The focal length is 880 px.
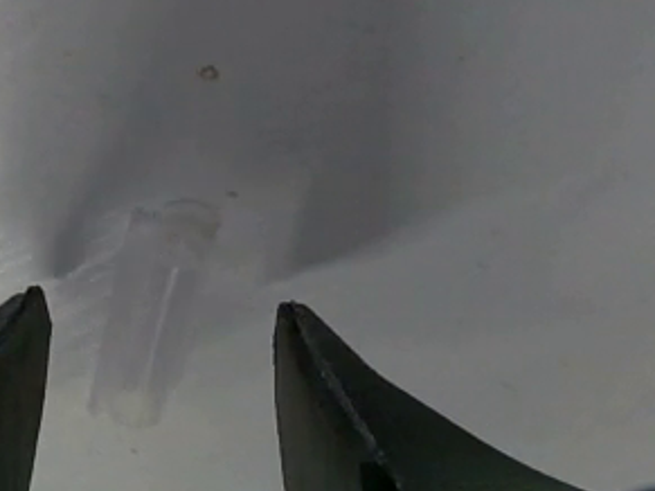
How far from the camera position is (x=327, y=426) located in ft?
0.318

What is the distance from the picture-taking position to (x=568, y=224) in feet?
0.543

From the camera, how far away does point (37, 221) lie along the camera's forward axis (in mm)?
146

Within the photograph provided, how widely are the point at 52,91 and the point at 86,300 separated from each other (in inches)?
1.67

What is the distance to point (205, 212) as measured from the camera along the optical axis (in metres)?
0.151

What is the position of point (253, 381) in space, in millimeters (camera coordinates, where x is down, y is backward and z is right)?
(27, -176, -15)

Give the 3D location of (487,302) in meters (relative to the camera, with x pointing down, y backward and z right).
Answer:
(0.011, -0.174, 0.030)

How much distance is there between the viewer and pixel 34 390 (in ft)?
0.435

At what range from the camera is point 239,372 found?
0.175m

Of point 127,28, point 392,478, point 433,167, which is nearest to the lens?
point 392,478

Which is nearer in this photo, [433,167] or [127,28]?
[127,28]

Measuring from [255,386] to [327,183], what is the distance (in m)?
0.049

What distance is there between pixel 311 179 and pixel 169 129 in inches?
1.02

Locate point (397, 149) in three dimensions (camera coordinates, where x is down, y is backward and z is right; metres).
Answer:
(-0.016, -0.150, 0.011)

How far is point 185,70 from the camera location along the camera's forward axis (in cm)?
13.5

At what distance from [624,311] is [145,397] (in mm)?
95

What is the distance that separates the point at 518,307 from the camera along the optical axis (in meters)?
0.176

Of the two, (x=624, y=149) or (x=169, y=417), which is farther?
(x=169, y=417)

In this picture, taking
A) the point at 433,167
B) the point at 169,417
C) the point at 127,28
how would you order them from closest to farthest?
the point at 127,28, the point at 433,167, the point at 169,417

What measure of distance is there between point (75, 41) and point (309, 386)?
0.204 ft

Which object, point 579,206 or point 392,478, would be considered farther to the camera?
point 579,206

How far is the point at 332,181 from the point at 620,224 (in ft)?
0.178

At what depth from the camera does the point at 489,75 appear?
14.5 cm
